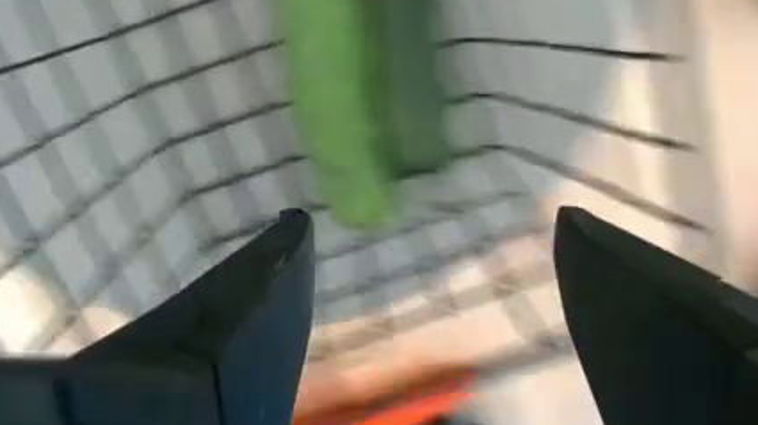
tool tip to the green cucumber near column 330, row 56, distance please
Roughly 13 centimeters.
